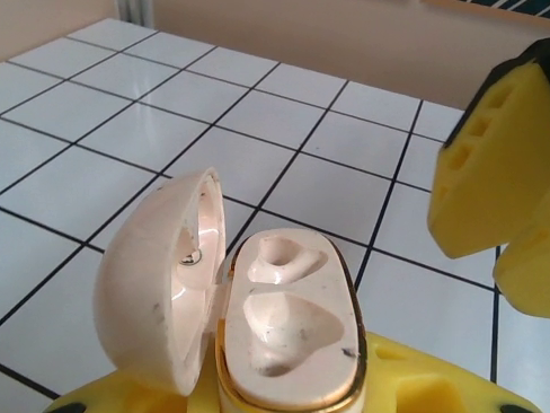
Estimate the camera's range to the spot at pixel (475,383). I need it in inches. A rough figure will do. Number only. 3
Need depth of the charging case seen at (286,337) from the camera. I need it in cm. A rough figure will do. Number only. 7
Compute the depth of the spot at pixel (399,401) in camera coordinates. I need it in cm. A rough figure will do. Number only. 7
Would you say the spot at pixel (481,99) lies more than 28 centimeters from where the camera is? No.
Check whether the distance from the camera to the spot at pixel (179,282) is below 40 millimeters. No.
